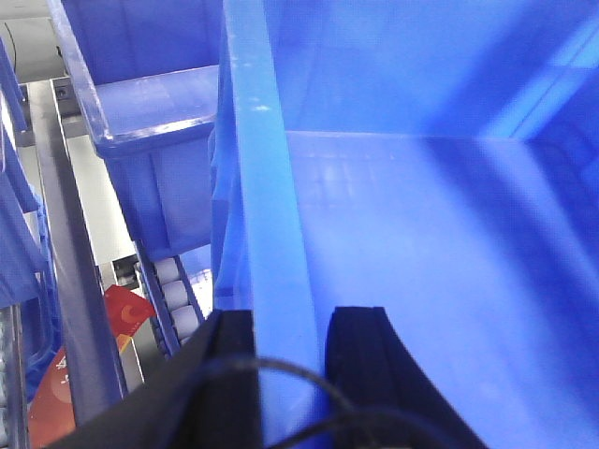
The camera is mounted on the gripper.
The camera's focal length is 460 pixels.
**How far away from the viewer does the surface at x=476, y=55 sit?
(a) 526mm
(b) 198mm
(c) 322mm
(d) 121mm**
(c)

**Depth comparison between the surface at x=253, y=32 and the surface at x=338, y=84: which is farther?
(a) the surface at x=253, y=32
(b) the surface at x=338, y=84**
(b)

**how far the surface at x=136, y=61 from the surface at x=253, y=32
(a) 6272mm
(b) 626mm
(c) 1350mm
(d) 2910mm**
(b)

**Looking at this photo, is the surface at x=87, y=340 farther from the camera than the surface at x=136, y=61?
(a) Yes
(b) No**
(b)

